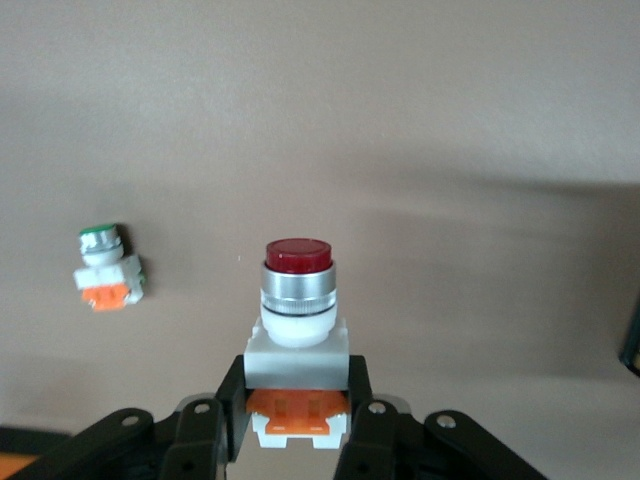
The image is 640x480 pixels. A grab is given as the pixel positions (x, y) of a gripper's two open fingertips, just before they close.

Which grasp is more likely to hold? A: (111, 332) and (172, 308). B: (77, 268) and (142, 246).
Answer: B

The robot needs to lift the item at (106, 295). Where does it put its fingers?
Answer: [[90, 209], [129, 312]]

